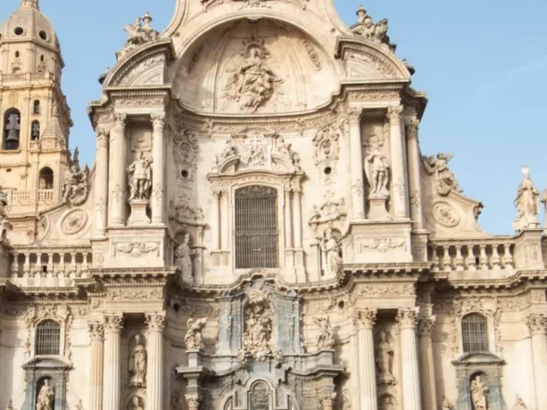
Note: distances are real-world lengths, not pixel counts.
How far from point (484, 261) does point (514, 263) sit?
995 millimetres

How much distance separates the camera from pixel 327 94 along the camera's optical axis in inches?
1443

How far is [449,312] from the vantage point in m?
33.7

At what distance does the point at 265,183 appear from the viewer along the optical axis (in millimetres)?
35891

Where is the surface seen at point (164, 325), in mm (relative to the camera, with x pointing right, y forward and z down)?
(-3528, 32396, 3916)

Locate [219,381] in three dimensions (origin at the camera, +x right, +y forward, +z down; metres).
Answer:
(-1.79, 32.90, 5.80)

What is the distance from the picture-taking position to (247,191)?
3596 centimetres

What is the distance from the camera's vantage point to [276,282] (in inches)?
1336

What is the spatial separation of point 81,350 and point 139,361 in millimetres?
2180

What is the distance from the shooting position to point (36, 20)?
72.5 meters

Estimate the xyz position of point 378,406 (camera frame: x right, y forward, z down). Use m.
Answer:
(3.35, 31.94, 6.43)

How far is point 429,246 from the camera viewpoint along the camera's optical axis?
34.0 m

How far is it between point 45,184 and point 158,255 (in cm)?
3563

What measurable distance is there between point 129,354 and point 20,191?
35642mm

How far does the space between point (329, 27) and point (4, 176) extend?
123 ft

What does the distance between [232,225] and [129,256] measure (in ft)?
14.2

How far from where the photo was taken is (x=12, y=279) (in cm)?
3377

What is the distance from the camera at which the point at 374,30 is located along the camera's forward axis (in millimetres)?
35797
